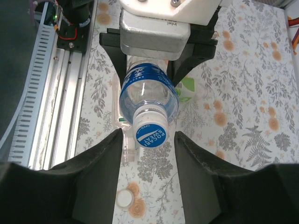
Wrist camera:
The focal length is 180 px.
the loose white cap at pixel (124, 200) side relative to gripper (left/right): Left.
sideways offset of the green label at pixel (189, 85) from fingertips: Right: 99mm.
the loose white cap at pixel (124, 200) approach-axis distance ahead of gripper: 32mm.
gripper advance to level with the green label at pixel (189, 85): 267mm.
